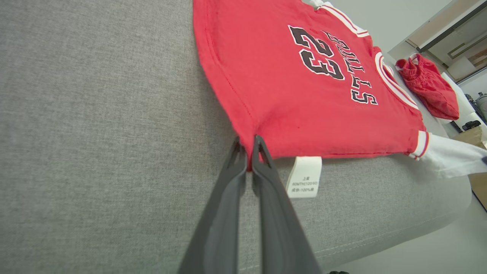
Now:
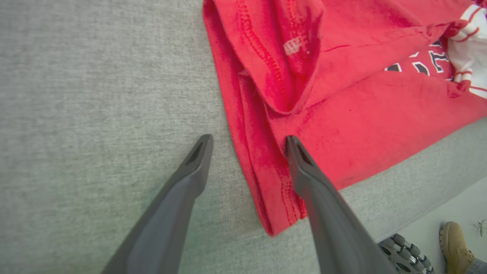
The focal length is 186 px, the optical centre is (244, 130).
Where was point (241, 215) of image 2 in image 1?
[202, 187]
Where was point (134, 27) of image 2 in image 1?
[153, 57]
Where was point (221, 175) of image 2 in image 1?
[192, 154]
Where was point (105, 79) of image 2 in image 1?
[128, 81]
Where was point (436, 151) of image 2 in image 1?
[376, 177]
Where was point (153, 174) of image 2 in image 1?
[145, 142]
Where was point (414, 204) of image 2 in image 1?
[360, 220]
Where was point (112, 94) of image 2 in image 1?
[130, 90]
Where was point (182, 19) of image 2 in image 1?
[183, 58]
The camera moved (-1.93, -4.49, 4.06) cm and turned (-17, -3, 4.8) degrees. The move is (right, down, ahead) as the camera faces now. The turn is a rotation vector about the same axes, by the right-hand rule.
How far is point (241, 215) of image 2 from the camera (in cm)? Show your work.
Match in image 1: (202, 187)
Lens distortion: small
Without the rotation = (202, 187) rotated by (17, 3, -4.8) degrees = (216, 133)
Disparity in y = 133 - 215 = -82 px
Pixels from centre = 133 - 130 = 3 px
Depth = (focal length · move down - pixels from centre · move ahead) / disparity = (186 · (-4.49) - 3 · 4.06) / (-82) = (-835.14 - 12.18) / (-82) = -847.32 / (-82) = 10.3 cm
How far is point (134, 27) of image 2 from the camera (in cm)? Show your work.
Match in image 1: (153, 57)
Lens distortion: small
Without the rotation = (153, 57) rotated by (17, 3, -4.8) degrees = (141, -5)
Disparity in y = -5 - 27 = -32 px
Pixels from centre = -5 - 130 = -135 px
Depth = (focal length · move down - pixels from centre · move ahead) / disparity = (186 · (-4.49) - (-135) · 4.06) / (-32) = (-835.14 - (-548.1)) / (-32) = -287.04 / (-32) = 9.0 cm
